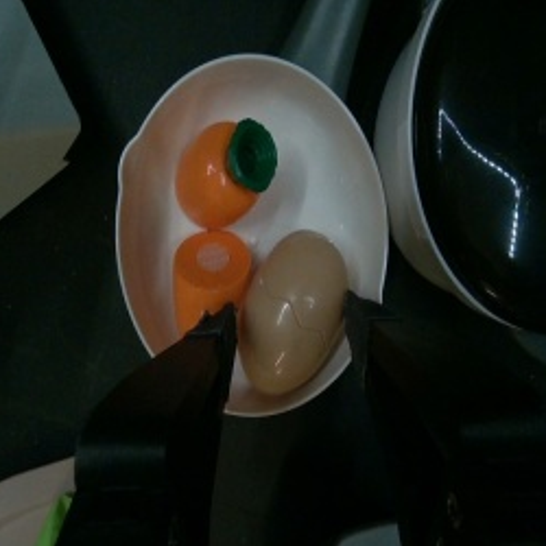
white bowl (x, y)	(156, 132)
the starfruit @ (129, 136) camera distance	Not in view.
